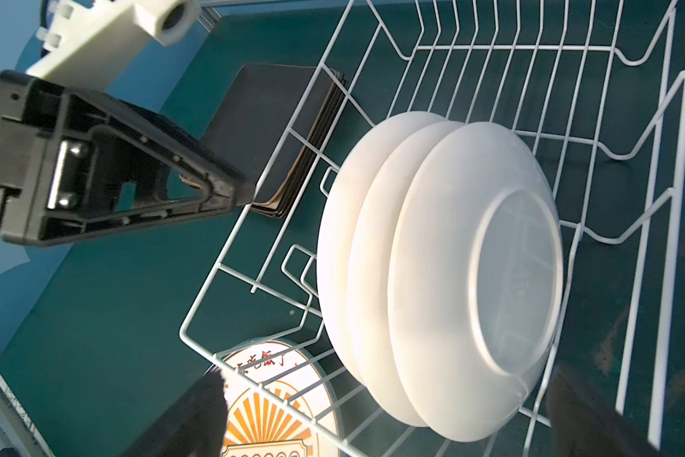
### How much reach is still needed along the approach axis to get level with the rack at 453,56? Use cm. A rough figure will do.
43 cm

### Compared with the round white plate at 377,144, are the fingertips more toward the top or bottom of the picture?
bottom

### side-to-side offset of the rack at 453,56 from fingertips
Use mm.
96 mm to the right

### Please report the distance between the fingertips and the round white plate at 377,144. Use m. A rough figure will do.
0.16 m

